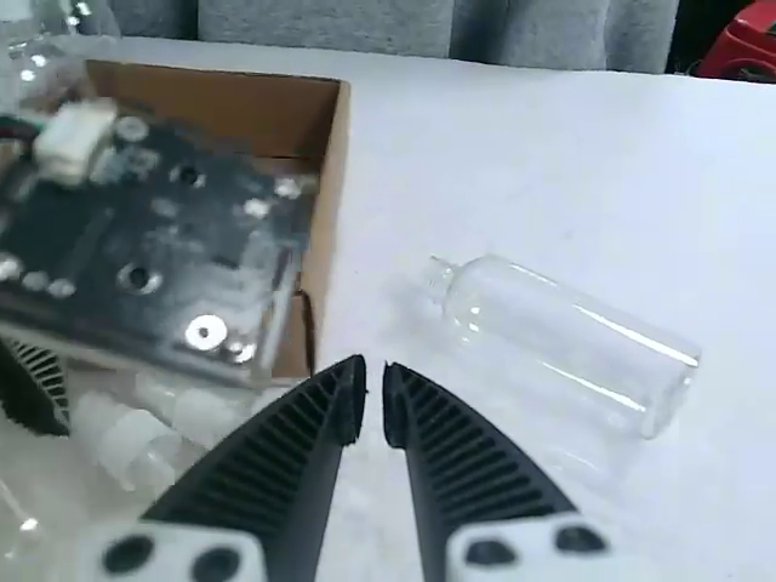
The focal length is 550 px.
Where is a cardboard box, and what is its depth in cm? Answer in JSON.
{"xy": [292, 120], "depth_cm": 36.0}
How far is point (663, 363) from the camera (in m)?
0.29
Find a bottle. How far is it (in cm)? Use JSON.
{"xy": [586, 360], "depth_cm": 28.9}
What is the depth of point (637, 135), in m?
0.44
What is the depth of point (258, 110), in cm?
35.7
